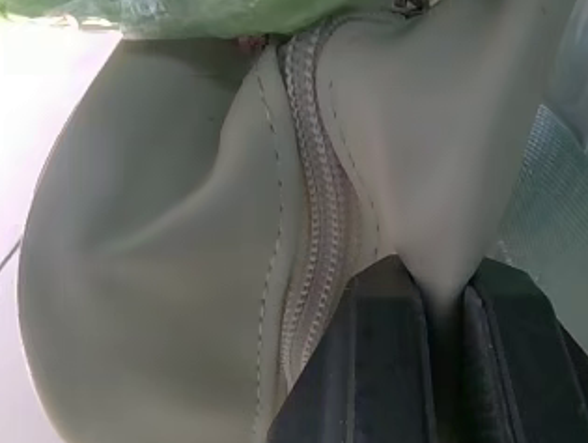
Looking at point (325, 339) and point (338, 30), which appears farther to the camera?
point (338, 30)

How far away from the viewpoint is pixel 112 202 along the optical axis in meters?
0.113

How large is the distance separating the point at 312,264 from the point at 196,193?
0.065 feet

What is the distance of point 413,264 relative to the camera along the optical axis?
91 mm

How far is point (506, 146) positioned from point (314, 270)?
0.034m

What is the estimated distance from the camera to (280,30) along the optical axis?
4.43 inches

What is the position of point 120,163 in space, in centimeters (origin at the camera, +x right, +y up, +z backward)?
(-2.6, 0.9, -11.4)

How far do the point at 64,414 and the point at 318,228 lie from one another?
5.7 centimetres

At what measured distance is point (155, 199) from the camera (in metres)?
0.112

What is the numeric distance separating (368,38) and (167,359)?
0.059 m

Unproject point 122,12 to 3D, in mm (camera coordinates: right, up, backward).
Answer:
(-26, 32, -114)

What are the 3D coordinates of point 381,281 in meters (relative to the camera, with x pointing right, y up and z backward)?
(0.011, -0.007, -0.089)

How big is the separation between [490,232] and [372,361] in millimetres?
28

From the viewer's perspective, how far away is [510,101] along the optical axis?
0.091 m

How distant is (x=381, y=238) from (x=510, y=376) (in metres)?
0.036

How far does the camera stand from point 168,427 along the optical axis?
4.99 inches

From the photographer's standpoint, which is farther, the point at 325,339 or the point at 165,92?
the point at 165,92

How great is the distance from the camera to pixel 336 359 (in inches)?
2.85

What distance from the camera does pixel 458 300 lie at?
0.086 m

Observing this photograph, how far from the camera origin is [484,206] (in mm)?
88
